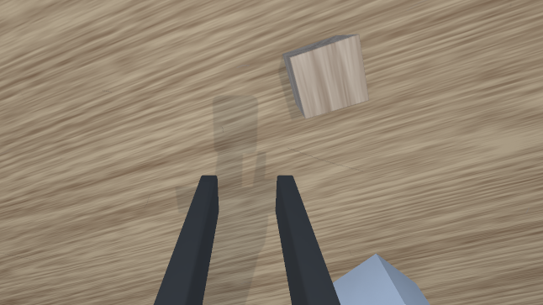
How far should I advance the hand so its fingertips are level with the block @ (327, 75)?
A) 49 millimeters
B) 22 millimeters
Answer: A
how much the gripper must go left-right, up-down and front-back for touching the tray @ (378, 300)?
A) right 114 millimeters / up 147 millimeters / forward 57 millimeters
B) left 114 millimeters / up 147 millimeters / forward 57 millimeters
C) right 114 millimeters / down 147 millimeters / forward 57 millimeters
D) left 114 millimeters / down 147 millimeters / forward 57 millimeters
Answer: C
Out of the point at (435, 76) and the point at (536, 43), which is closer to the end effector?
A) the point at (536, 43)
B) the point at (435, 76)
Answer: B
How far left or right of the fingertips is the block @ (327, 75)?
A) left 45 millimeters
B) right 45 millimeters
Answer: B
